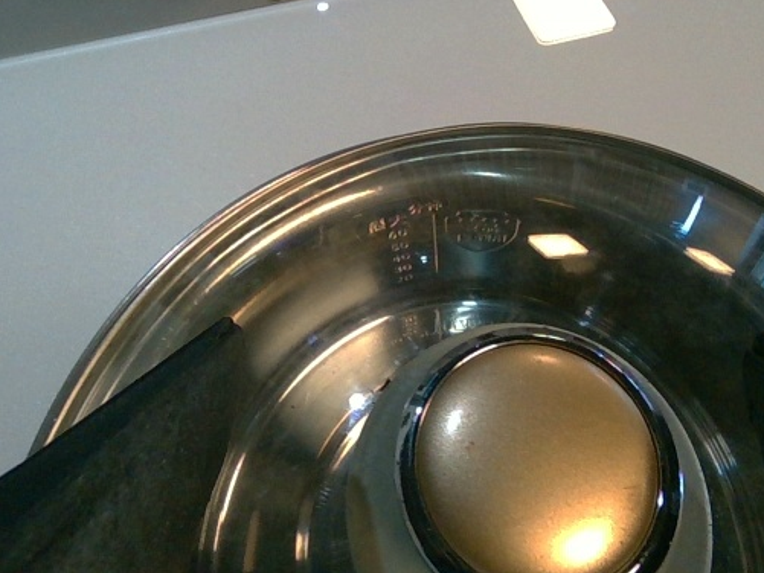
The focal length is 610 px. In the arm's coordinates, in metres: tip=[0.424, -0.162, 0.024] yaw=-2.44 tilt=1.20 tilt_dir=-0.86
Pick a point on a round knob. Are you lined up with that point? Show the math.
Round knob: pixel (537, 460)
Going straight down, the gripper lands at: (488, 352)
Gap right in the image ≈ 0.007 m
Gap up in the image ≈ -0.019 m
Image right, in the arm's axes = (cos(yaw), sin(yaw)) = (cos(-2.44), sin(-2.44)) = (-0.764, -0.645)
Image up, in the arm's axes = (-sin(yaw), cos(yaw)) = (0.645, -0.764)
Move = gap right × image right + gap up × image up = 0.007 × (-0.764, -0.645) + (-0.019) × (0.645, -0.764) = (-0.018, 0.010) m
Target = tip + move = (0.424, -0.162) + (-0.018, 0.010) = (0.406, -0.152) m
Distance to move = √((-0.018)² + 0.010²) = 0.021 m
Lined up (within 0.02 m)? 0.021 ≥ 0.02, so no
